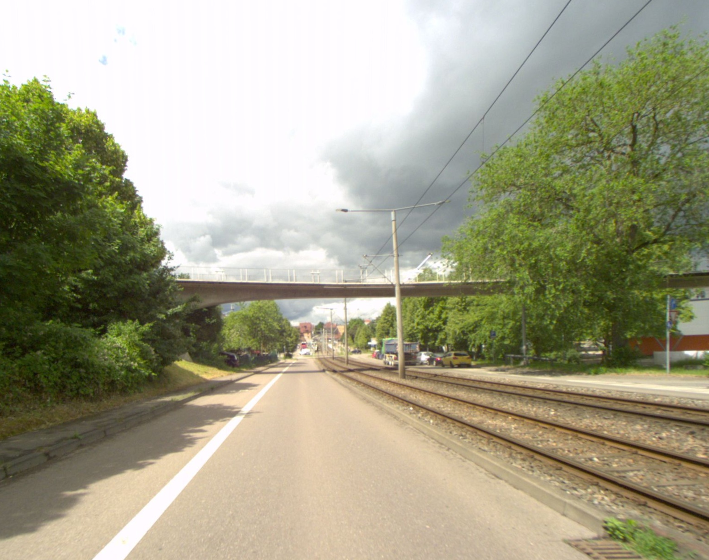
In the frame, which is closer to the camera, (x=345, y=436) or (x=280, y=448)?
(x=280, y=448)

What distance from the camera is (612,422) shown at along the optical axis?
31.7 ft

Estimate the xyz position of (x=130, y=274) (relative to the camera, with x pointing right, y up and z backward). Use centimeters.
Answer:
(-945, 31, -1677)

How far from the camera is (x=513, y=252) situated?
1006 inches

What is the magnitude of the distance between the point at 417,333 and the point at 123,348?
1898 inches

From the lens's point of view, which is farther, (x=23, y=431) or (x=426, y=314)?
(x=426, y=314)

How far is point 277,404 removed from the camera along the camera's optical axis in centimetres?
1370

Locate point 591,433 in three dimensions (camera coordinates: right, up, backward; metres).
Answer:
(4.40, -2.94, -8.25)

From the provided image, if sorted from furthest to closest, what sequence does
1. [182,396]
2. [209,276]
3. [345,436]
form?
[209,276]
[182,396]
[345,436]

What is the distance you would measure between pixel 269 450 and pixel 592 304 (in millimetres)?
27172

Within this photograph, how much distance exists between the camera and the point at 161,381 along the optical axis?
696 inches

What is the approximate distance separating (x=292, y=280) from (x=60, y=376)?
1172 inches

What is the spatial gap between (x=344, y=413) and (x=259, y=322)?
4071 centimetres

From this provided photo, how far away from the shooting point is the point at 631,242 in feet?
89.5

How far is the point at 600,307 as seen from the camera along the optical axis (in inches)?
1050

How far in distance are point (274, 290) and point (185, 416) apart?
25.2 metres

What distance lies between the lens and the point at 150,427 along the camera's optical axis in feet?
30.2

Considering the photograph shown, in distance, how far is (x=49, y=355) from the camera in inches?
368

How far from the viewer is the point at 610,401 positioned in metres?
12.4

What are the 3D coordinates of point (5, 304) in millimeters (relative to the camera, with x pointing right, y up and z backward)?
(-8126, -474, -8782)

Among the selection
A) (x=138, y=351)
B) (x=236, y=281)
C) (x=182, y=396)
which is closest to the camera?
(x=138, y=351)

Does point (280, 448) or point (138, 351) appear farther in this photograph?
point (138, 351)

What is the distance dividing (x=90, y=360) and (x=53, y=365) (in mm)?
871
